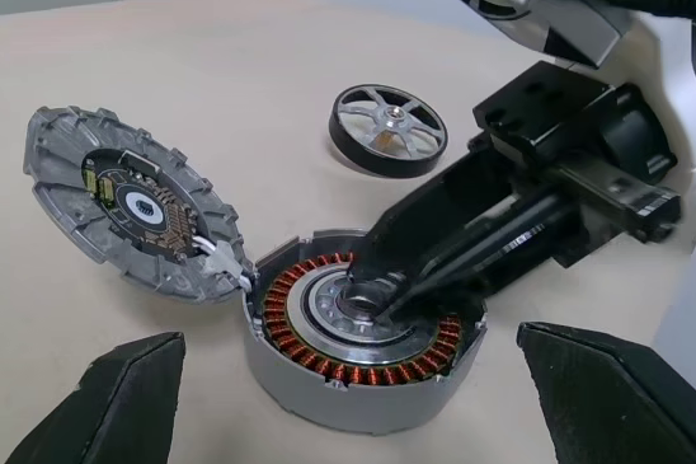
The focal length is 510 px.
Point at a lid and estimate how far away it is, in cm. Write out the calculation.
Pixel: (123, 195)
Opposite edges: (27, 140), (249, 272)
Span in pixels = sqrt((249 - 27)^2 + (272 - 140)^2) = 258 px
True span ≈ 8.3 cm
Distance from the camera = focal length * true span / span in pixels = 510 * 8.3 / 258 = 16.4 cm
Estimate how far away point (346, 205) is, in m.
0.284
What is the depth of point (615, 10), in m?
0.121
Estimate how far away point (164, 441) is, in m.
0.088
